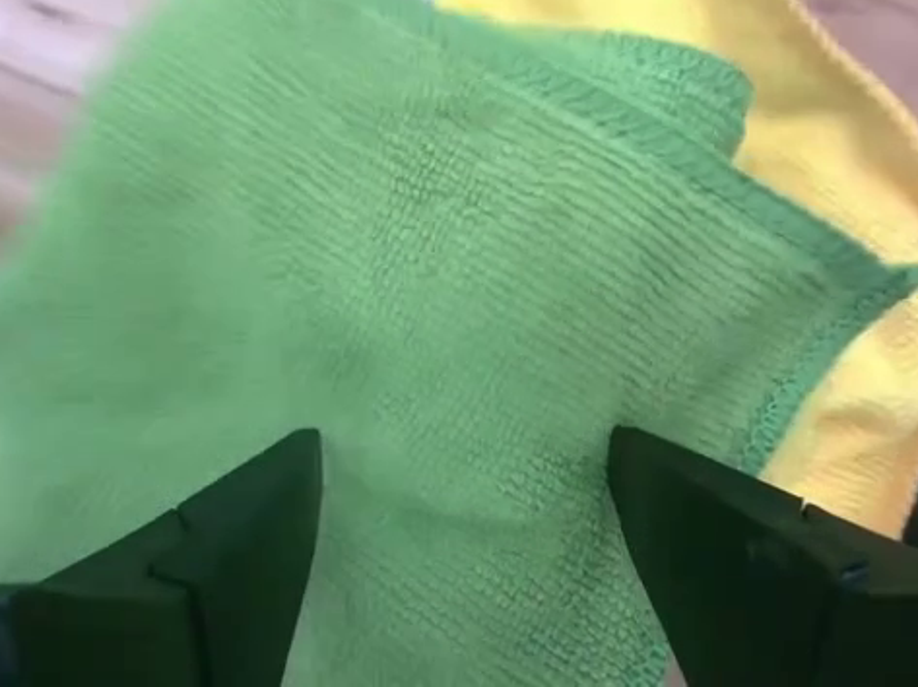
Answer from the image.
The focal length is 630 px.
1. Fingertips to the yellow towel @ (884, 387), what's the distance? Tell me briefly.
approx 0.079 m
